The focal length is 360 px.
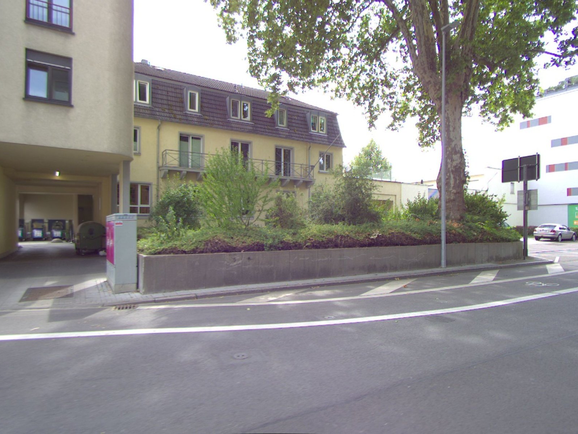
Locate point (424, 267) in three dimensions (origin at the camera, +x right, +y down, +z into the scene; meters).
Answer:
(4.81, 1.72, 12.81)

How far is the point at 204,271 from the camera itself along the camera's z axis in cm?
876

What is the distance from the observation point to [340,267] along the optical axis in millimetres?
11134

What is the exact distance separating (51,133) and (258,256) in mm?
7119

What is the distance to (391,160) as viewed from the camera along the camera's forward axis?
49346 mm

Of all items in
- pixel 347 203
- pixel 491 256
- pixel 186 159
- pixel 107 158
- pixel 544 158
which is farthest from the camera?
pixel 544 158

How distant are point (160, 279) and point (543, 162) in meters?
49.4

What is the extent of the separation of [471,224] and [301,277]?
9.40m

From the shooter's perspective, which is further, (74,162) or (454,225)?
(454,225)

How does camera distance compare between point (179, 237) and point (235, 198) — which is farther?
point (235, 198)

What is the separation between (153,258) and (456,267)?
10696 millimetres

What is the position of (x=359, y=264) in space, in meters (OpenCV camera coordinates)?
(2.28, 1.47, 11.56)

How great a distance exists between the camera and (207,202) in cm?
990

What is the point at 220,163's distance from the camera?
34.0 ft

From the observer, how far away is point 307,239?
35.3 ft

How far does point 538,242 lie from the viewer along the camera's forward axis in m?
26.2

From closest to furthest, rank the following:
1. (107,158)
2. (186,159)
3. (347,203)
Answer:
(107,158) → (347,203) → (186,159)

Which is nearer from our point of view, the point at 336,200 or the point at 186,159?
the point at 336,200

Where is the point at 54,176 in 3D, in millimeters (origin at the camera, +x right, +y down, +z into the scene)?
(-10637, -1761, 15769)

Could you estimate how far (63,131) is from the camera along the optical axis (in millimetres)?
10509

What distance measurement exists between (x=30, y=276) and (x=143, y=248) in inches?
170

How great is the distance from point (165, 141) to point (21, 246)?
9868 millimetres

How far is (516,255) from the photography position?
17117 mm
